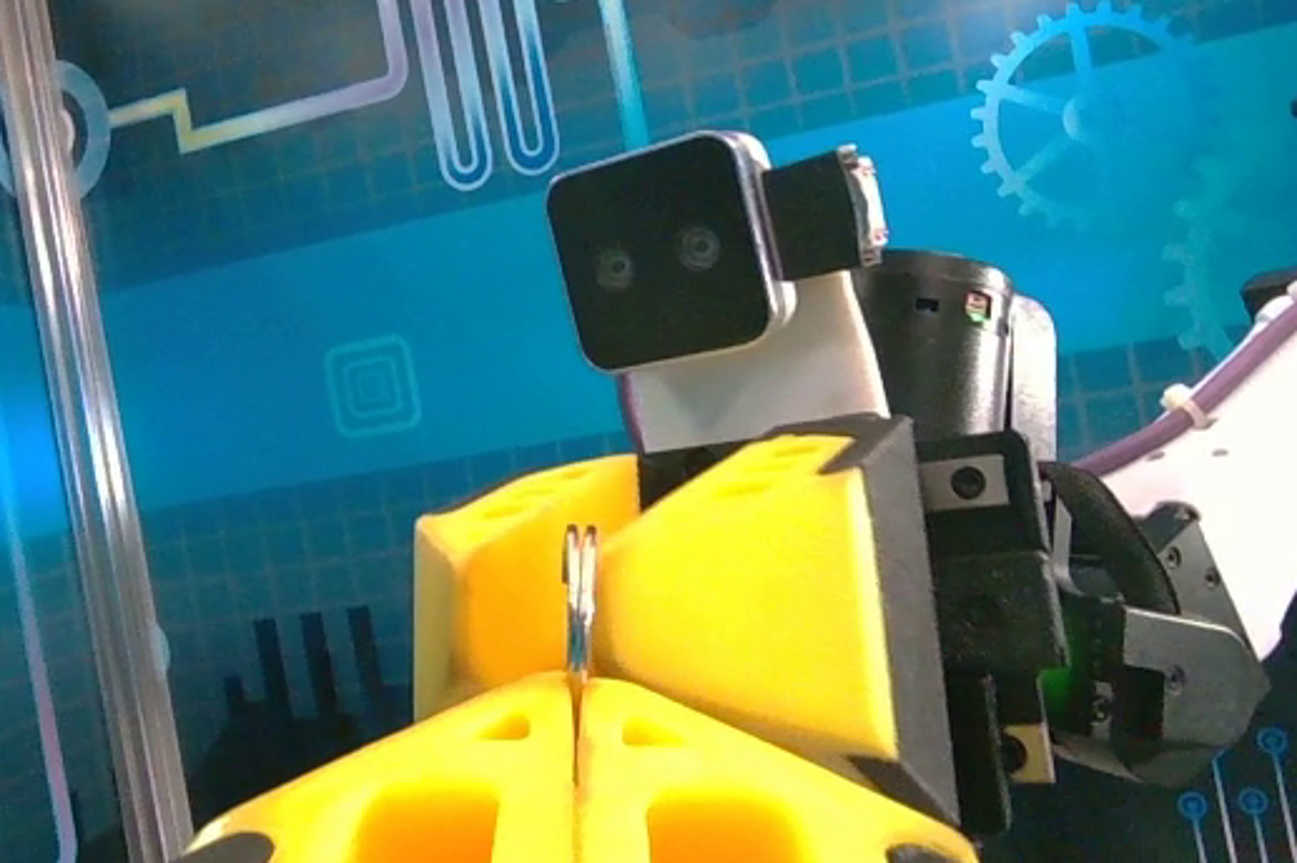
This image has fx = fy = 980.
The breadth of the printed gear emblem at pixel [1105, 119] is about 5 inches.
